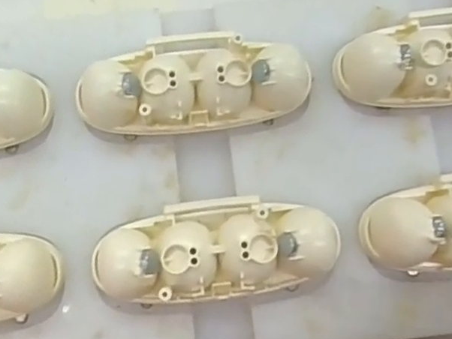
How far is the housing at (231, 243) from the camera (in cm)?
14.0
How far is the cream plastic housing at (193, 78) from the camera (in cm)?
14.7
